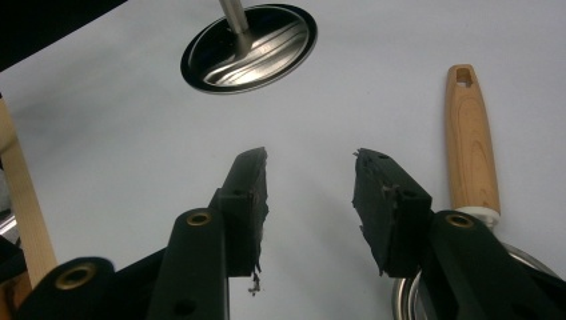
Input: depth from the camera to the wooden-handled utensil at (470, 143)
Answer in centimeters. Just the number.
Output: 16.5
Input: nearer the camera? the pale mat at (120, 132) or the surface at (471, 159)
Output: surface at (471, 159)
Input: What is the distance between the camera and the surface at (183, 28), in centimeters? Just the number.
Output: 35.9
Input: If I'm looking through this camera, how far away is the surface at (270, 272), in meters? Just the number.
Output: 0.168
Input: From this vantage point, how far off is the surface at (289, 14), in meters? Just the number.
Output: 0.311
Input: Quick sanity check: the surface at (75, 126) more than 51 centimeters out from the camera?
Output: No.
